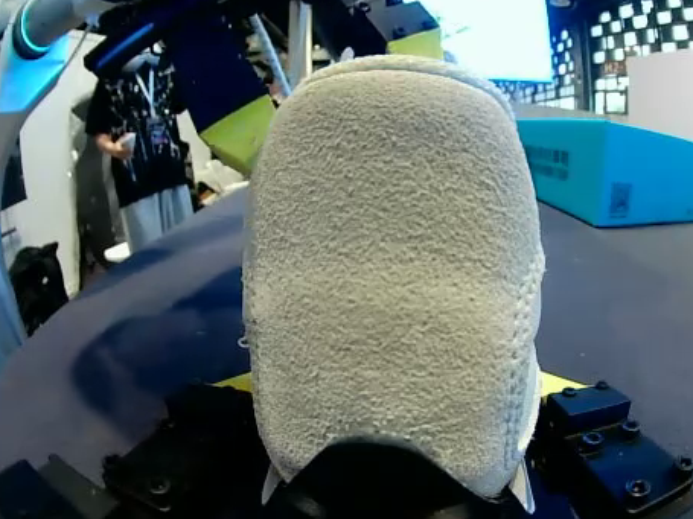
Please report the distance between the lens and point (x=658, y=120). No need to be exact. About 267cm from the camera.
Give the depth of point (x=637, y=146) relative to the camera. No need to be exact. Somewhere near 27cm.
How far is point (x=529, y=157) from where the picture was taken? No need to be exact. 47cm, roughly.
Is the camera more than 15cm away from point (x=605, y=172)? Yes
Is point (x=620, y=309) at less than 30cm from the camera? Yes
